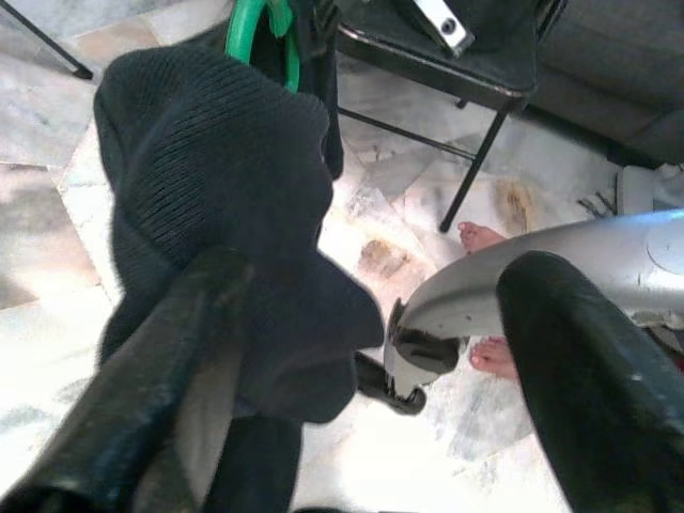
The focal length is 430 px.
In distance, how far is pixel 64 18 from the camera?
101.5cm

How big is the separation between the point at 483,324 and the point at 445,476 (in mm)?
533

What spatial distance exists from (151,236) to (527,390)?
8.4 centimetres

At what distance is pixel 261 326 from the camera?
11.3cm

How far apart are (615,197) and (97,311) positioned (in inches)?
51.91

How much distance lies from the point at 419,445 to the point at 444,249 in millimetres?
432

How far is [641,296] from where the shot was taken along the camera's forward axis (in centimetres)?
28.9

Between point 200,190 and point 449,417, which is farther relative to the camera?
point 449,417

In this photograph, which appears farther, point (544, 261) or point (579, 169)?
point (579, 169)

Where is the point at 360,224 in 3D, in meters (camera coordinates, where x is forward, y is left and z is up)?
(0.975, -0.044, 0.077)

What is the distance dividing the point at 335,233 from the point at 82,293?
0.505 metres

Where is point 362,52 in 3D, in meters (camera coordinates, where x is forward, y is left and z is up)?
(0.705, -0.036, 0.342)

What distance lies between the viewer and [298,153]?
0.113 meters

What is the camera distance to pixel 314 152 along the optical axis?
119 mm

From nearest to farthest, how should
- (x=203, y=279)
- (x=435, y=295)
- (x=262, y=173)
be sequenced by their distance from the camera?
(x=203, y=279) → (x=262, y=173) → (x=435, y=295)

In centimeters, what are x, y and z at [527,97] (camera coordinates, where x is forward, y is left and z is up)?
(69.6, -30.5, 26.5)

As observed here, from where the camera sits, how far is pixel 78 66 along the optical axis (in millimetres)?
931

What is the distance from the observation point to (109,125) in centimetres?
11.5

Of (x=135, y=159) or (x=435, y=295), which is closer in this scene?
(x=135, y=159)

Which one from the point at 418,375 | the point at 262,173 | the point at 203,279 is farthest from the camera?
the point at 418,375

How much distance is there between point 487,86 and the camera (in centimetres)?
68.7

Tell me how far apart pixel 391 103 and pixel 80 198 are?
0.791m

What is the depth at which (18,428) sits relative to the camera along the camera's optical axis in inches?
26.53
